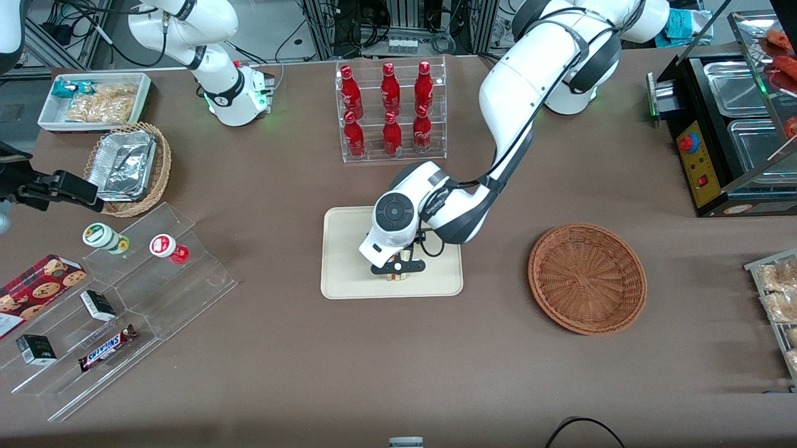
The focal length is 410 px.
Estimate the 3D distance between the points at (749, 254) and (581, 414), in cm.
62.5
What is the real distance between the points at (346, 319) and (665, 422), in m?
0.782
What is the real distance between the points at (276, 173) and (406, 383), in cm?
70.6
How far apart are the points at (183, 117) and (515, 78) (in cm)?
110.8
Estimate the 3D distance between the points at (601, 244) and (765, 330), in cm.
42.0
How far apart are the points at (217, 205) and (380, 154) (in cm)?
50.4
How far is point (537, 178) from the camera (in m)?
1.189
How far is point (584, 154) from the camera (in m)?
1.211
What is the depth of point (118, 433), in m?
0.977
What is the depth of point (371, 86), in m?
1.332
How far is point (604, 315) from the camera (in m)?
1.017
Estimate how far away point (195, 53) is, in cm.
106.0
